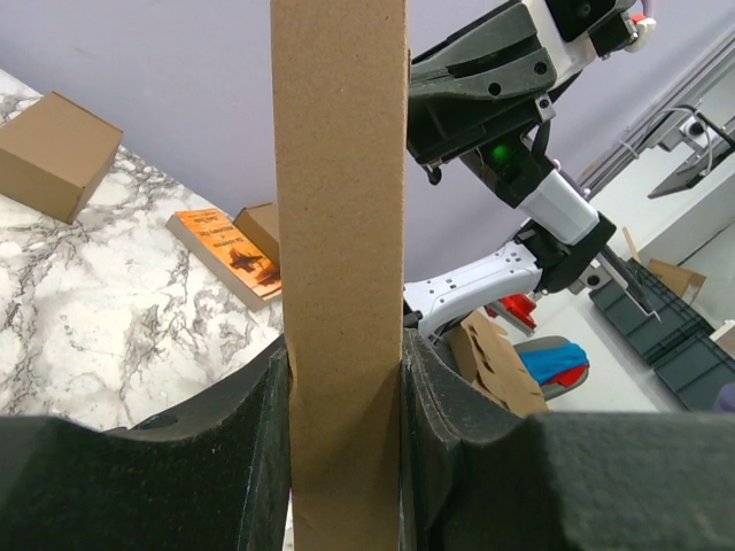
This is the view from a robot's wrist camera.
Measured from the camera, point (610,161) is 79.2 cm away.
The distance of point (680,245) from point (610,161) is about 254.1 cm.
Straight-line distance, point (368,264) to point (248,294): 52.8 cm.
